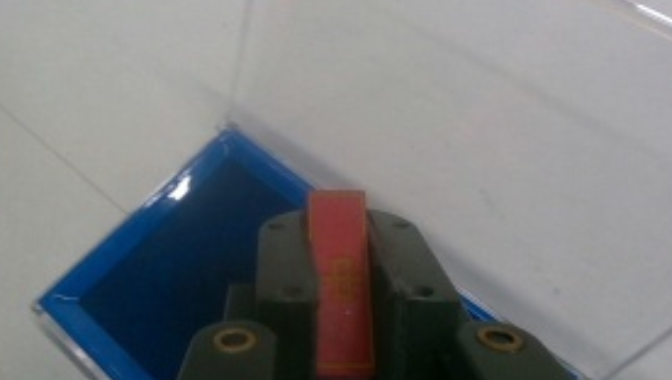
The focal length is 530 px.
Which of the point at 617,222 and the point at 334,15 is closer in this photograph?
the point at 617,222

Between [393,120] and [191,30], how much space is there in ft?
0.310

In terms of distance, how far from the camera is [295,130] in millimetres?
200

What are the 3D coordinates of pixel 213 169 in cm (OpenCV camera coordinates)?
(-4.0, -0.7, 17.1)

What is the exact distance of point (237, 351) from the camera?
6.6cm

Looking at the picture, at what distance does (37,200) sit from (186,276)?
71mm

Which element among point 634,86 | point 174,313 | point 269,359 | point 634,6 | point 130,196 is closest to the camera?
point 269,359

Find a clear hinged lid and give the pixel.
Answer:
(502, 118)

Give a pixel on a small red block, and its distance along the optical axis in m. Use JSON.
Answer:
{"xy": [342, 281], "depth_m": 0.094}

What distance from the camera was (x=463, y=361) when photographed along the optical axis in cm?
6.8

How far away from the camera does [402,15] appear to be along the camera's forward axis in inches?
9.13

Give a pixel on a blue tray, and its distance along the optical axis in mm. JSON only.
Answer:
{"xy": [137, 288], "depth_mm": 149}

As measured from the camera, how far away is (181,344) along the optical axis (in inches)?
5.58

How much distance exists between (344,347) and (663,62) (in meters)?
0.201

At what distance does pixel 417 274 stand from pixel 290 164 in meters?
0.115

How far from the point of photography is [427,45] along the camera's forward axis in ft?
0.734

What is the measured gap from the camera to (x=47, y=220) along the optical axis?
0.175 metres

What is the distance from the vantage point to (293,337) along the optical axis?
76 mm

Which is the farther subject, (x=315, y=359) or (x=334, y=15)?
(x=334, y=15)

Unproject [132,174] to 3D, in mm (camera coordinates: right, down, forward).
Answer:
(-74, -6, 186)
